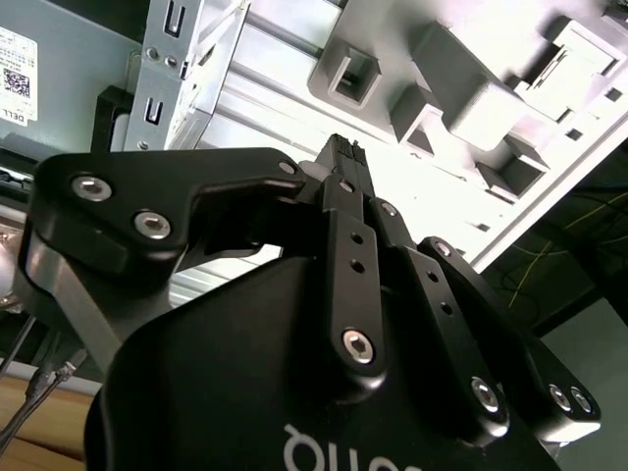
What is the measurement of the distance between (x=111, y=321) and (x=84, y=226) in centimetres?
1.8

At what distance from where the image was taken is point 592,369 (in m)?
1.585

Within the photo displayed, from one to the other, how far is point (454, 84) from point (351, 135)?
0.147 m

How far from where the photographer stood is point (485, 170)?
349 mm

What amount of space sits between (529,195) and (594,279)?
1184 mm

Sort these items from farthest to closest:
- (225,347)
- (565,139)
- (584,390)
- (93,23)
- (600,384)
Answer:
(600,384) > (565,139) > (93,23) > (584,390) > (225,347)

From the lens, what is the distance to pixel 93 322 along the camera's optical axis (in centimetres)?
7.1

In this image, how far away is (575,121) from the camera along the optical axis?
0.331 m

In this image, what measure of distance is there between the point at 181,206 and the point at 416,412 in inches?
2.48

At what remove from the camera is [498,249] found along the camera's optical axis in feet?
1.421

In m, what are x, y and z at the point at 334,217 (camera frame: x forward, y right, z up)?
(0.105, 0.006, 0.004)

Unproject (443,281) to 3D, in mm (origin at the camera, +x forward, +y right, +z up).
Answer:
(105, 36, -13)

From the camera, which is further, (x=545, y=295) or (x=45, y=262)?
(x=545, y=295)

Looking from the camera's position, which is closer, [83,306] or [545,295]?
[83,306]

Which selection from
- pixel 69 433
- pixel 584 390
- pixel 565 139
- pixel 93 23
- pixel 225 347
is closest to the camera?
pixel 225 347

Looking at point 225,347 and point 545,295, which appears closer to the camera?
point 225,347

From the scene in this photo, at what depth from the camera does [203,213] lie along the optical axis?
0.317 ft

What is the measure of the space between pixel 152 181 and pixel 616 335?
193.3 cm

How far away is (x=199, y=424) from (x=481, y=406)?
0.165ft

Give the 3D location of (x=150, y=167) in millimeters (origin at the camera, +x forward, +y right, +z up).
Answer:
(89, -37, 15)

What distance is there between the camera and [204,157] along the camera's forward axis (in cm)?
10.2

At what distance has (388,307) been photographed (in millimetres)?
98

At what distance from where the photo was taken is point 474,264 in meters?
0.448
